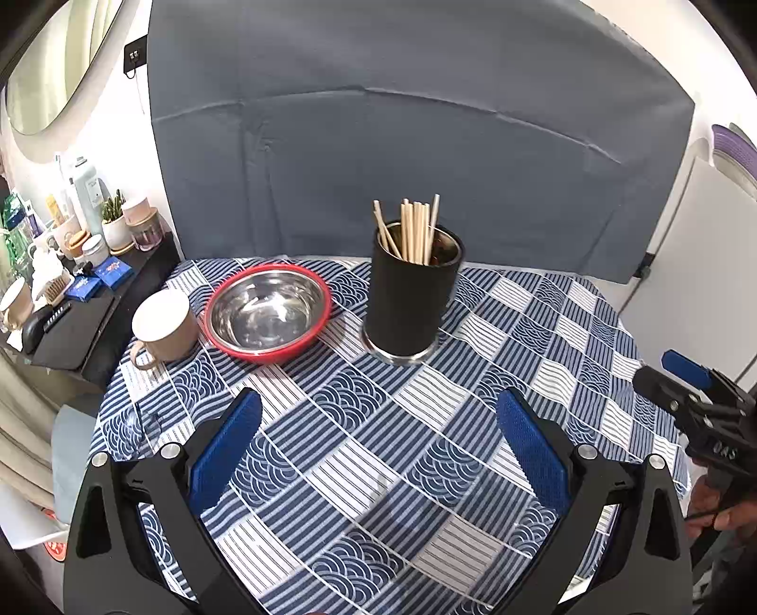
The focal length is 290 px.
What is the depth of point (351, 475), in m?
0.283
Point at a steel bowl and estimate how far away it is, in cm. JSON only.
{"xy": [266, 312], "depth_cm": 41.6}
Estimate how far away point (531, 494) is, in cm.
26.7
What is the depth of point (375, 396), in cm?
35.9
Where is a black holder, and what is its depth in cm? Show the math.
Pixel: (408, 295)
Opposite edges: (369, 289), (448, 298)
Span in pixels = √((448 − 369)² + (298 − 289)²) = 80 px
True span ≈ 9.6 cm
Depth = focal length × true span / span in pixels = 290 × 9.6 / 80 = 34.8 cm
